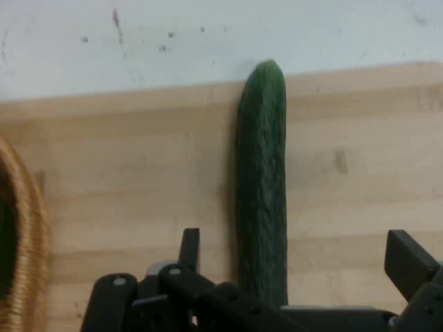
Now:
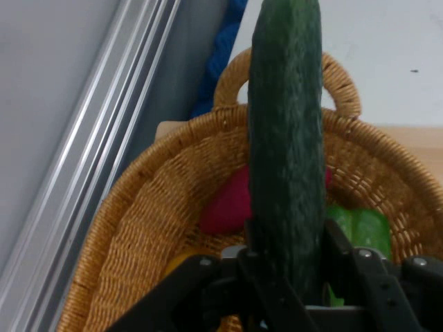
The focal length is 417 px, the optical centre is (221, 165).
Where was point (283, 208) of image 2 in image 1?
moved
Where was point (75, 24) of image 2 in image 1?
out of view
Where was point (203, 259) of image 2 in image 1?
on the gripper
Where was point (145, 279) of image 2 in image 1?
out of view
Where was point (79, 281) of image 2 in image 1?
out of view
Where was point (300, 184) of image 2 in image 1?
moved
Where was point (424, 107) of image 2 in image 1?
[61, 76]
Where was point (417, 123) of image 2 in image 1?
[53, 93]
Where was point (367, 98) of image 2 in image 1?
[13, 72]
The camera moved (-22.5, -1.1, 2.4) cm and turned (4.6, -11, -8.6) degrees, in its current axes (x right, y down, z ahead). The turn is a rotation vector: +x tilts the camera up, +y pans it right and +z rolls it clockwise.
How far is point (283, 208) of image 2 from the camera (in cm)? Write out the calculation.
Same point in image 1: it moved, so can't triangulate
Estimated depth ≈ 14.8 cm
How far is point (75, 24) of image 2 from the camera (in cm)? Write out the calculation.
Same point in image 1: out of view, so can't triangulate
Estimated depth ≈ 39.0 cm
